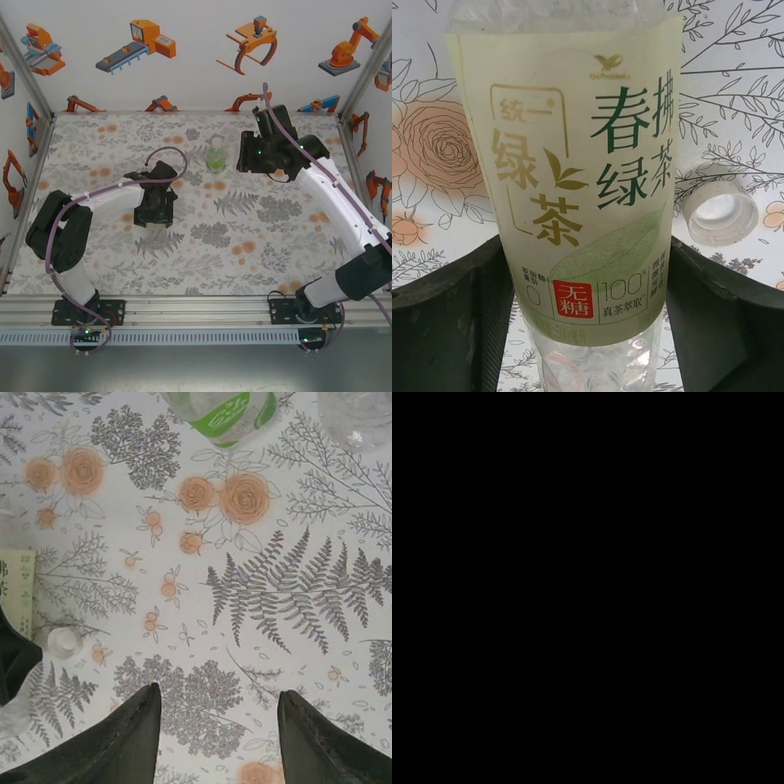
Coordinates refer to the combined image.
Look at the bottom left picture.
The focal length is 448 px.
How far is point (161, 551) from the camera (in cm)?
38.3
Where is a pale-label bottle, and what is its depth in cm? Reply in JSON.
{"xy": [4, 578], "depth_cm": 37.4}
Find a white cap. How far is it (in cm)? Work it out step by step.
Location: (61, 639)
Endpoints: (46, 643), (81, 643)
Apparent size = 81 - 46 = 35 px
Real size: about 3.4 cm
Depth = focal length * real size / apparent size = 448 * 3.4 / 35 = 43.5 cm
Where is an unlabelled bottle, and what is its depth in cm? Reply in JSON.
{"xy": [371, 397], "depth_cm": 32.3}
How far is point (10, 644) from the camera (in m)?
0.352
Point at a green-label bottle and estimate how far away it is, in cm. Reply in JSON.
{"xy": [222, 402], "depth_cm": 25.5}
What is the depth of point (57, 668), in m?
0.429
